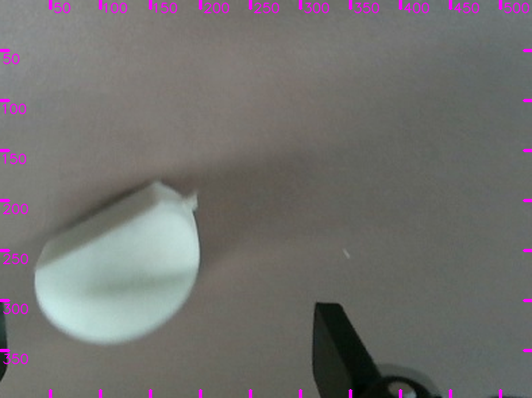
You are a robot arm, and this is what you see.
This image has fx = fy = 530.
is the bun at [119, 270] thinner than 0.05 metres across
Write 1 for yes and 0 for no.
0

